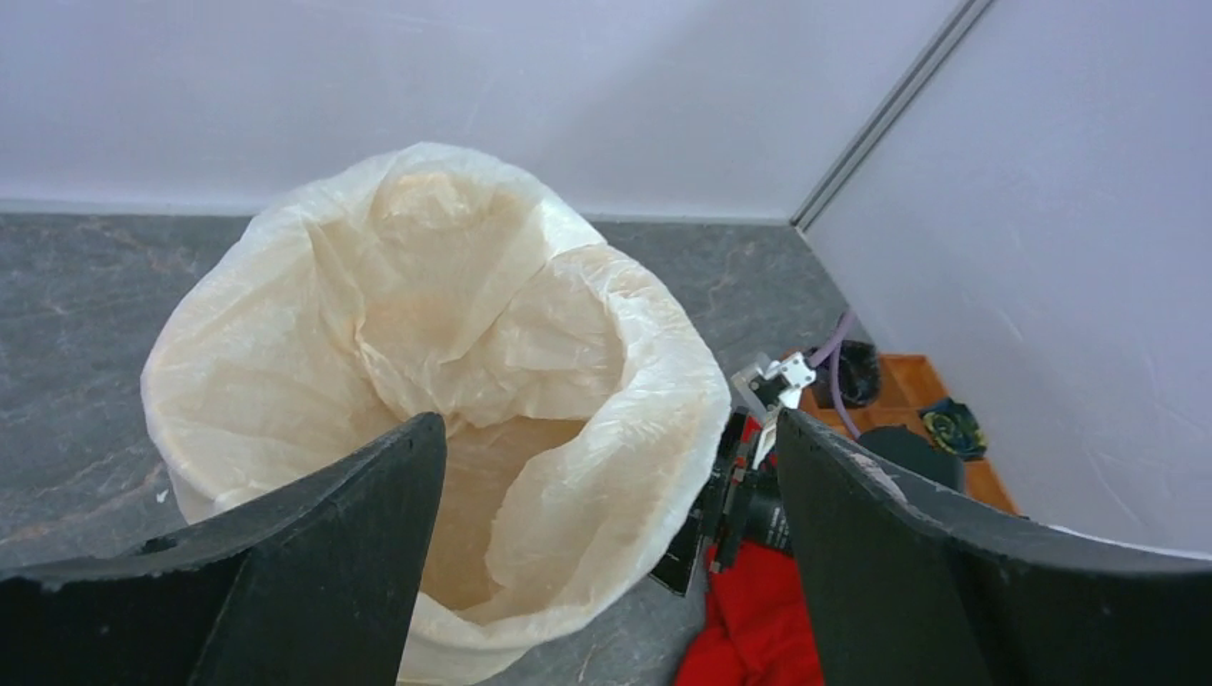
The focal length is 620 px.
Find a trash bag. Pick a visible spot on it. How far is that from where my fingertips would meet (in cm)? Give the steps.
Where the fingertips would meet: pixel (607, 422), depth: about 14.9 cm
Trash bag: pixel (418, 292), depth: about 42.6 cm
Forward = object depth - fingertip depth = 42.6 - 14.9 = 27.7 cm
Right of the fingertips: about -13.5 cm
Down from the fingertips: about -5.5 cm
Total distance = sqrt(forward^2 + right^2 + down^2) = sqrt(27.7^2 + (-13.5)^2 + (-5.5)^2) = 31.3 cm
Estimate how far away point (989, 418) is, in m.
0.854
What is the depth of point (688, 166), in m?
0.908
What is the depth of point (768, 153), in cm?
94.6
